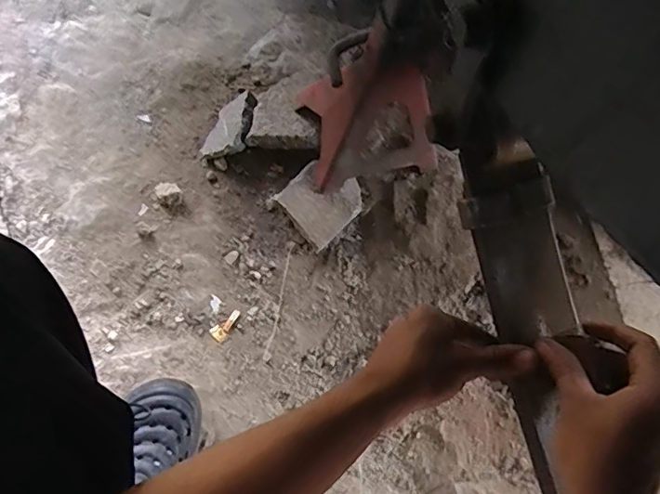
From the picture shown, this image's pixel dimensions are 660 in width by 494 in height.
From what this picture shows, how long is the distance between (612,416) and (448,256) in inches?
14.80

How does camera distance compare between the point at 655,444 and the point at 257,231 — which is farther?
the point at 257,231

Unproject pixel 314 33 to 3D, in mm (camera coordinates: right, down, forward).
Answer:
(-25, -346, 842)

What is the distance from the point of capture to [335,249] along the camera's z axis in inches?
28.61

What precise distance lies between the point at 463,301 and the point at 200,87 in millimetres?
518

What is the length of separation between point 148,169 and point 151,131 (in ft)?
0.209

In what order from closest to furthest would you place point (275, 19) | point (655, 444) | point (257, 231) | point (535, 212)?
point (655, 444) → point (535, 212) → point (257, 231) → point (275, 19)

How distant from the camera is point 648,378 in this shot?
13.37 inches

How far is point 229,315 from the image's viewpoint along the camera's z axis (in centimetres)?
70.3

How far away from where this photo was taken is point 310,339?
0.689 meters

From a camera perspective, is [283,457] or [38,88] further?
[38,88]

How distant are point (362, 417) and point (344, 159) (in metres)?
0.399

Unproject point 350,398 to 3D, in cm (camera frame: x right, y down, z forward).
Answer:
(1.4, 10.3, 35.3)

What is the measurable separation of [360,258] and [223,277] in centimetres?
19.1

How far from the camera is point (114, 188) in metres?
0.753

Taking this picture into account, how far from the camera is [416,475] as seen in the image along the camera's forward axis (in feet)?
2.080

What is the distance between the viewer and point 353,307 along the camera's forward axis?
0.699 meters

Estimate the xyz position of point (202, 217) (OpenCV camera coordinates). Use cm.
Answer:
(-18.3, -4.2, 74.6)

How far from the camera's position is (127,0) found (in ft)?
2.857

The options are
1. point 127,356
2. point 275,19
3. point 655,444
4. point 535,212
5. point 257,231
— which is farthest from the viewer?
point 275,19

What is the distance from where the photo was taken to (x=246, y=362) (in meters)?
0.680

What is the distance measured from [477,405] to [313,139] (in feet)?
1.373

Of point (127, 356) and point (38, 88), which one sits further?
point (38, 88)
